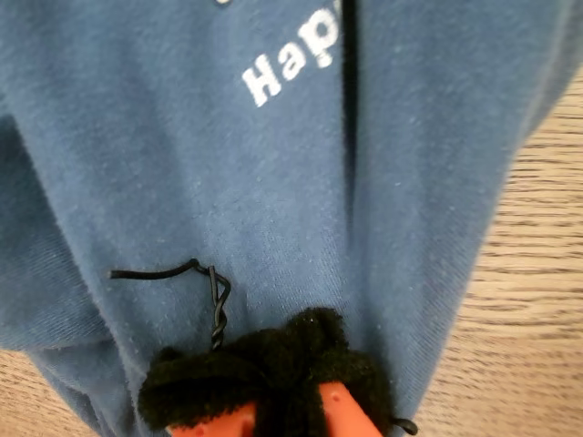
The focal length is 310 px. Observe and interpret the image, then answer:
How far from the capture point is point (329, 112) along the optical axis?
0.089m

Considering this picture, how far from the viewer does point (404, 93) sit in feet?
0.285

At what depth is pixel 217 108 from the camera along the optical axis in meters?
0.092

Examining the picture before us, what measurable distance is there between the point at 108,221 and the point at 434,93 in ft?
0.333

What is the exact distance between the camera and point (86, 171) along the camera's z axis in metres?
0.092

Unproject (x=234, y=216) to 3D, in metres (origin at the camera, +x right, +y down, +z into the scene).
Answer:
(-0.010, 0.000, 0.097)

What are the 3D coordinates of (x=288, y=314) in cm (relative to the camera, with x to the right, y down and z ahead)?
(0.7, 3.1, 9.9)

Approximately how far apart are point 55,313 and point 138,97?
0.072 meters

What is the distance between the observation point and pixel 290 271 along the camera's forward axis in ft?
0.321

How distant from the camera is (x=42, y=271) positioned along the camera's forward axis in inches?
3.86

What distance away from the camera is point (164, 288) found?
0.101 meters

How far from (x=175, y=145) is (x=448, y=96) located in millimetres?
79

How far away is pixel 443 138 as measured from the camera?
86mm

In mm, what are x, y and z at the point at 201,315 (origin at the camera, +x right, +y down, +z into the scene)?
(-21, 32, 102)

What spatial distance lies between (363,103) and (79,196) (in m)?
0.088

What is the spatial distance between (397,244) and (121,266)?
0.085 meters

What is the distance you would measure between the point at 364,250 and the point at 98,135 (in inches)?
3.39

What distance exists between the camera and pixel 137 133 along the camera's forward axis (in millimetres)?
93
